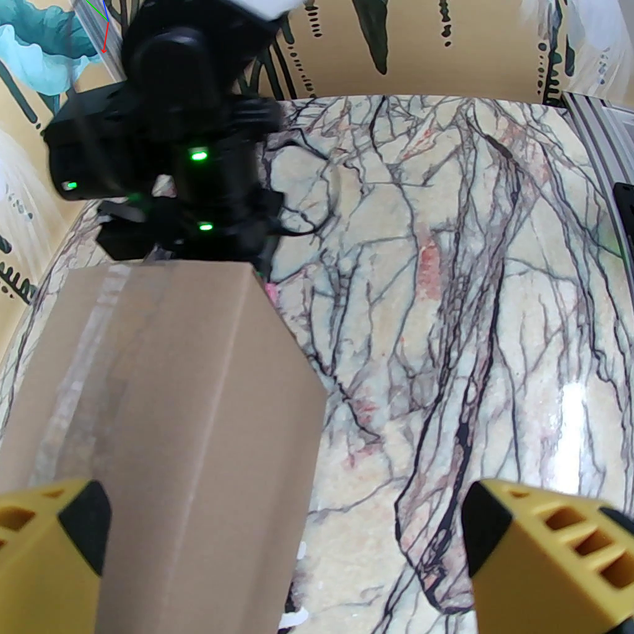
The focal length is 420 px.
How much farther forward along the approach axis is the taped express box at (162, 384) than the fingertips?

0.072 metres.

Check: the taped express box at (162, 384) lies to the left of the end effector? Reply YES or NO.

YES.

